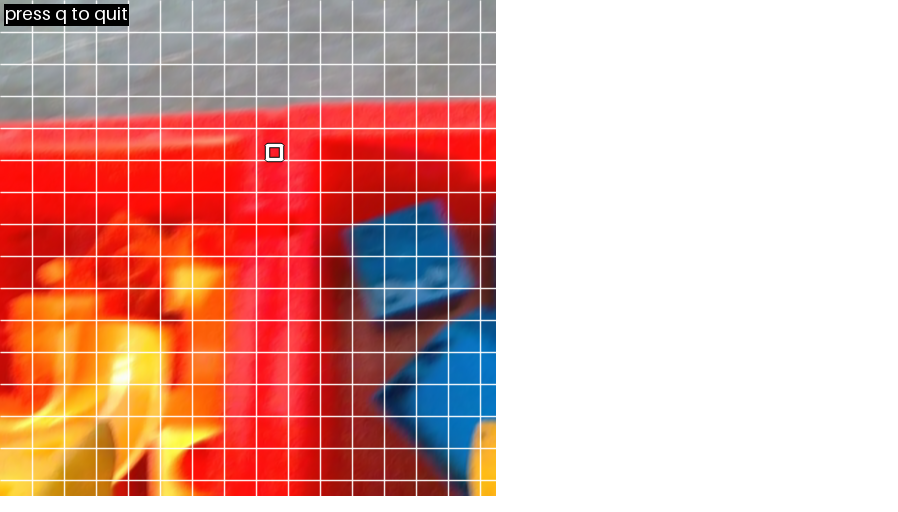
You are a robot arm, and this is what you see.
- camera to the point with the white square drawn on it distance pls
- 14.8 cm
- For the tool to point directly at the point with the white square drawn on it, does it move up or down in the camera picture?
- up
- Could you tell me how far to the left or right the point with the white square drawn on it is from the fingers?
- left by 0.5 cm
